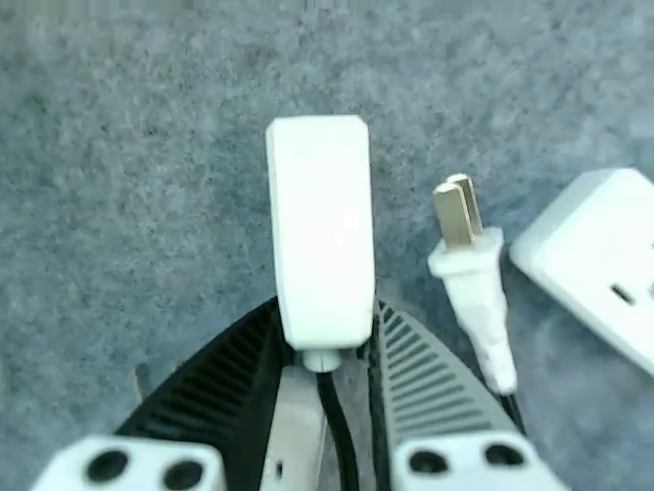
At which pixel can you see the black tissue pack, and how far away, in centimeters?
Not in frame
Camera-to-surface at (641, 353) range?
9 cm
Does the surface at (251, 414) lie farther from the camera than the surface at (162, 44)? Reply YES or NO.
NO
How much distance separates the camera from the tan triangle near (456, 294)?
No tan triangle in view
